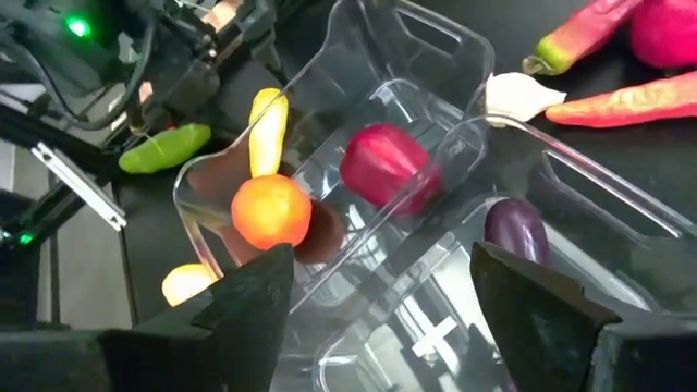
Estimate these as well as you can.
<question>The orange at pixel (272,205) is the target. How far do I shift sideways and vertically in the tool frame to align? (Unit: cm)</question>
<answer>8.7 centimetres left, 6.4 centimetres down</answer>
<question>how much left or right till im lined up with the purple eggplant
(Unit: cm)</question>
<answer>10.2 centimetres right</answer>
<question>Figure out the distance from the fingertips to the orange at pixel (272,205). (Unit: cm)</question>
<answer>about 23.0 centimetres</answer>
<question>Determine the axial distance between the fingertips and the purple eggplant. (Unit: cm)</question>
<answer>about 13.4 centimetres</answer>
